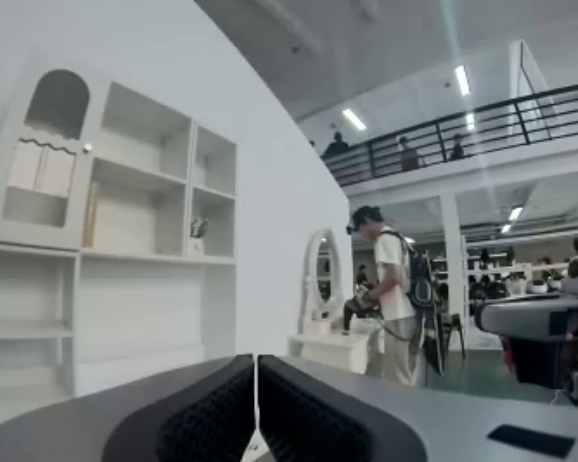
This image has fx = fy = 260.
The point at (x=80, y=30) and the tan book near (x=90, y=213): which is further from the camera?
The point at (x=80, y=30)

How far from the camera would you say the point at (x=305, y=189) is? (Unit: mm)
~2326 millimeters

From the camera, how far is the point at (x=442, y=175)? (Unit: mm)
~4032 millimeters

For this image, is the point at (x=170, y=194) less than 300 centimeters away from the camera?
Yes

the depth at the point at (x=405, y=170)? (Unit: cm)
~457.8 centimeters

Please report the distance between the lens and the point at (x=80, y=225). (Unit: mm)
~654 millimeters

